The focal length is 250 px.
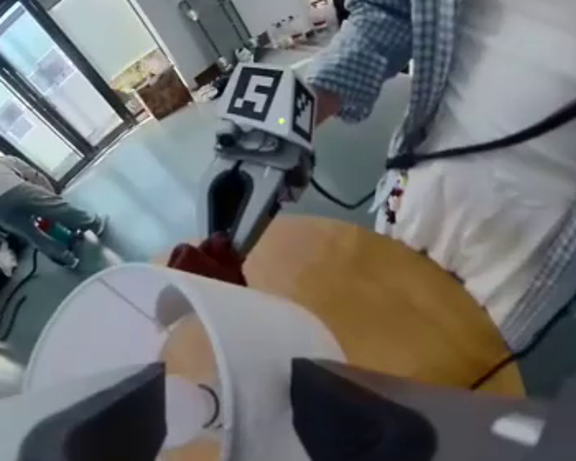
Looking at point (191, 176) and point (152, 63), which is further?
point (152, 63)

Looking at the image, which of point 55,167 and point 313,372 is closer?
point 313,372

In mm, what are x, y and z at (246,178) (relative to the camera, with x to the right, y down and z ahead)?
(-41, -52, 244)

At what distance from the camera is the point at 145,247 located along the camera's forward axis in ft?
5.081

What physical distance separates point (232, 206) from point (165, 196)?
1776mm

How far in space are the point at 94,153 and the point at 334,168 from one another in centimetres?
310.1

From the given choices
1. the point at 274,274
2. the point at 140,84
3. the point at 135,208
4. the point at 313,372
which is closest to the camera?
the point at 313,372

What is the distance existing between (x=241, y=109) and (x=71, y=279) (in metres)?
2.281

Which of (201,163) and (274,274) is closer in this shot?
(274,274)

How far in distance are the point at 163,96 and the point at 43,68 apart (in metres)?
1.507

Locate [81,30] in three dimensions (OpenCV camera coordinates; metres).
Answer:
(-2.120, -2.366, 1.721)

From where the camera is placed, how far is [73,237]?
164.2 cm

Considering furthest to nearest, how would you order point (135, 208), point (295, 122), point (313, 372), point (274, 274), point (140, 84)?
point (140, 84) > point (135, 208) > point (274, 274) > point (295, 122) > point (313, 372)

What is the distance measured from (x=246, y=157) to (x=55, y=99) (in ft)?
11.376

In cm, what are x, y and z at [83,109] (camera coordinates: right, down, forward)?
(-242.5, -159.0, 222.0)

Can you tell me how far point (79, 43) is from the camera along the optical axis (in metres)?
1.790

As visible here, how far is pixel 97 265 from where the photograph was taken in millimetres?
1556

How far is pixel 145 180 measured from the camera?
198.6 centimetres

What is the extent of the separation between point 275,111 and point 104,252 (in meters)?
2.033

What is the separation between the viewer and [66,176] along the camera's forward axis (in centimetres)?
241.8

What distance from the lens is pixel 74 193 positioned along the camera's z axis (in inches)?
89.66

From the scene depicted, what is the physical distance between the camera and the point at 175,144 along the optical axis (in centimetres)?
218.4

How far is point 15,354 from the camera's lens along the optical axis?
48.93 inches
